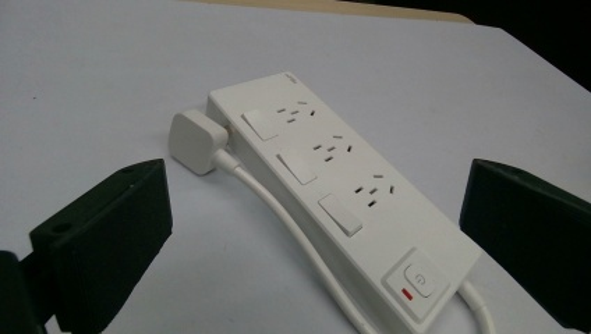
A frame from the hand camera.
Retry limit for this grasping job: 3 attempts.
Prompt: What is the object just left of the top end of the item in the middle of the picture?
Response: It is a white electrical plug.

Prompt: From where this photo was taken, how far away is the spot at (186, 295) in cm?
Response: 16

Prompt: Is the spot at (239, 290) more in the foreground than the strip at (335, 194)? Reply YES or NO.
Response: YES.

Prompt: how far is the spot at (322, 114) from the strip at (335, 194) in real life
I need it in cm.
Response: 8

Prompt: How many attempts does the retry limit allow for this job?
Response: The retry limit allows 3 attempts.

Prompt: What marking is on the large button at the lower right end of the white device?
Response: A power symbol

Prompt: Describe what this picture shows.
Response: A white power strip with its cord and plug lies on a pale surface between two dark gripper fingers.

